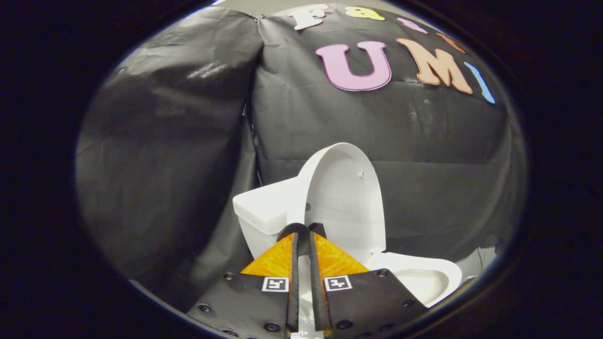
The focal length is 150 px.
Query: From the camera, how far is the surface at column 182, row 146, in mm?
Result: Roughly 331mm from the viewpoint.
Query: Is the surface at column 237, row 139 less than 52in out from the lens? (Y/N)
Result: Y.
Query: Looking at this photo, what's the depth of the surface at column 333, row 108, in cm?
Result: About 54.2cm from the camera.
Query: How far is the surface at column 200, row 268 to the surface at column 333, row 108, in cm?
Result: They're about 79.2cm apart.
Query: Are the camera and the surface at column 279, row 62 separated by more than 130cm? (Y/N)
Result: N.
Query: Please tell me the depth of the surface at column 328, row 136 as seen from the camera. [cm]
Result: Its depth is about 58.1cm.
